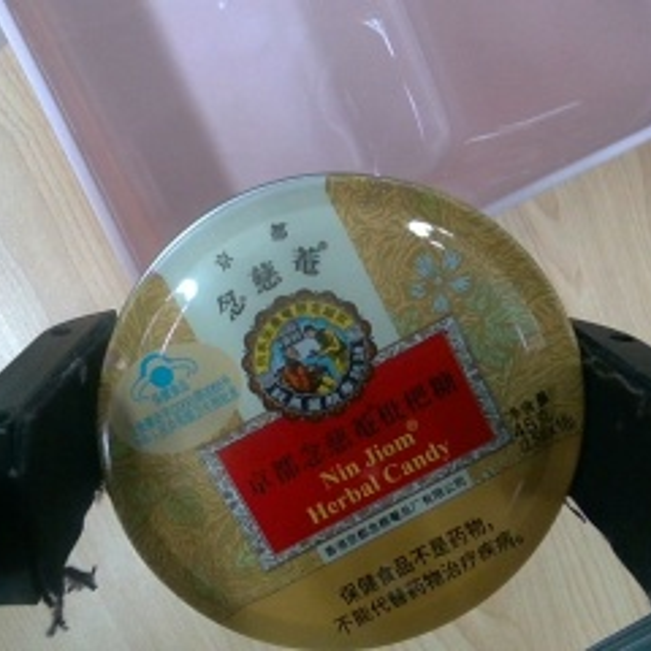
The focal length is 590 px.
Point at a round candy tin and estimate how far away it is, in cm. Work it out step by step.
Pixel: (340, 400)
Opposite edges: (101, 412), (581, 412)
Apparent size = 581 - 101 = 480 px
Real size ≈ 6.5 cm
Distance = focal length · real size / apparent size = 590 · 6.5 / 480 = 8.0 cm
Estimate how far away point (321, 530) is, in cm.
7.9
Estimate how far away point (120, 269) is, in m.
0.252
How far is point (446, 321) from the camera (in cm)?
7.6
